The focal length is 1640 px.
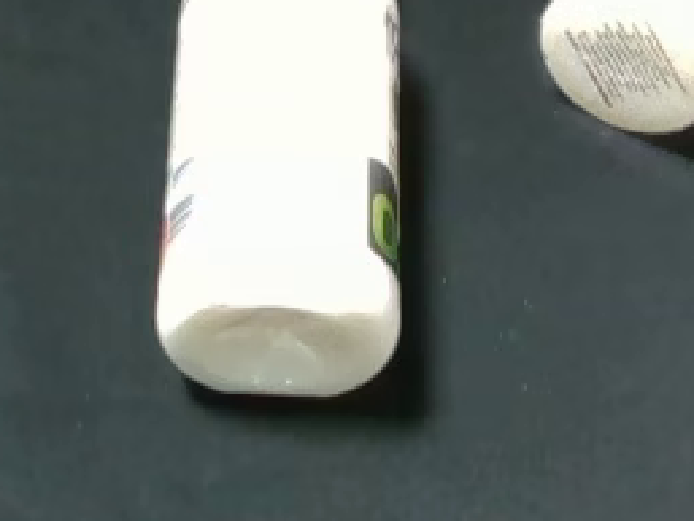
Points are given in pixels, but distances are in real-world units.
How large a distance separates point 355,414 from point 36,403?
0.078 m

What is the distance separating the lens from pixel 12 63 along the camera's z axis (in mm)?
459

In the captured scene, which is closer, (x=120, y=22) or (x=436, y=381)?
(x=436, y=381)

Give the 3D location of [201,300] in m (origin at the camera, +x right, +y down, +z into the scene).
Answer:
(-0.033, 0.009, 0.371)

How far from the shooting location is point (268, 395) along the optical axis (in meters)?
0.404

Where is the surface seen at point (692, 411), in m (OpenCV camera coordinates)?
(0.085, 0.038, 0.416)

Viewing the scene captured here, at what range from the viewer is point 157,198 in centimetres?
43.7

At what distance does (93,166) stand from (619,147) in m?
0.144

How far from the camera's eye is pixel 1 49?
46.1cm

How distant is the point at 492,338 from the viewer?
422mm

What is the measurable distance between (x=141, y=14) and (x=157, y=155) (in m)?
0.051

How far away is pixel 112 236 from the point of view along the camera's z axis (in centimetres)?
42.7

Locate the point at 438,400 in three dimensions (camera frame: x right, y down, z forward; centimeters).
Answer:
(2.3, 3.5, 40.9)

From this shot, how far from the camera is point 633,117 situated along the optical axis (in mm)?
461

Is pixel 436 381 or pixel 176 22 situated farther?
pixel 176 22

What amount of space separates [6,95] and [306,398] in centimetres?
12.4

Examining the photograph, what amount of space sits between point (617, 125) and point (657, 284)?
0.053 m

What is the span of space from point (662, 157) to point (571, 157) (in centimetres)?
2.5

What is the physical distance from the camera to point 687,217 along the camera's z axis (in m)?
0.452

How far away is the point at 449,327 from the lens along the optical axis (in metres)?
0.422
